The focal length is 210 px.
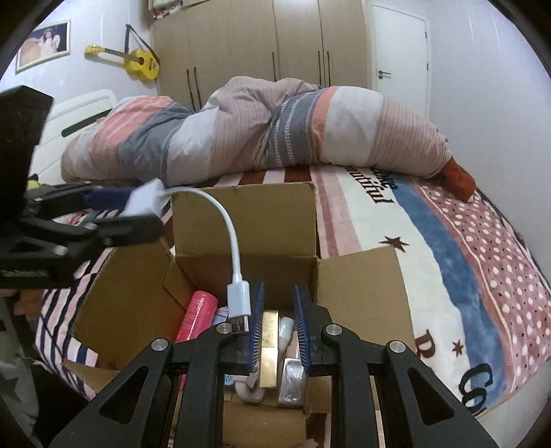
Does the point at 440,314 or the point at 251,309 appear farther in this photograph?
the point at 440,314

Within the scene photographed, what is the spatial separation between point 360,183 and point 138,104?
32.11 inches

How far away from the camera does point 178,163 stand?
54.5cm

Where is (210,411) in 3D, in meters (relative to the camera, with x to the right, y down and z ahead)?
(-0.017, 0.048, 0.040)

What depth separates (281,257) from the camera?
199 millimetres

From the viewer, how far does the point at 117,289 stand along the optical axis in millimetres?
130

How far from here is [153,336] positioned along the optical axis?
0.544ft

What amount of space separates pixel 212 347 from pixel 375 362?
0.061 meters

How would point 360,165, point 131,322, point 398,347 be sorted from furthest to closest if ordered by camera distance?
point 360,165 > point 131,322 > point 398,347

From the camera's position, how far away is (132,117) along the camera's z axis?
21.13 inches

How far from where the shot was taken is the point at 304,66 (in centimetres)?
146.3

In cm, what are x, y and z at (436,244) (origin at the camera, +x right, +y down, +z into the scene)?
(30.9, 1.9, 31.8)

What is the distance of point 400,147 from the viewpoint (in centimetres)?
46.5

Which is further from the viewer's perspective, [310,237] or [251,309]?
[310,237]

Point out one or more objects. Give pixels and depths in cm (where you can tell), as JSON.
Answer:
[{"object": "gold bar", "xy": [269, 348]}, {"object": "cardboard box", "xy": [275, 220], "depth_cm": 19.5}, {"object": "silver bar", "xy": [293, 383], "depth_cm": 17.3}, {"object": "rolled striped duvet", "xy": [261, 131], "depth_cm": 57.7}, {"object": "pink tube", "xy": [197, 318], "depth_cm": 21.3}]

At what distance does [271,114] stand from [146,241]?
0.593 m

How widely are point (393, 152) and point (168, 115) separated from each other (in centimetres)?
74.6

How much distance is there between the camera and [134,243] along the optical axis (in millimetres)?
109
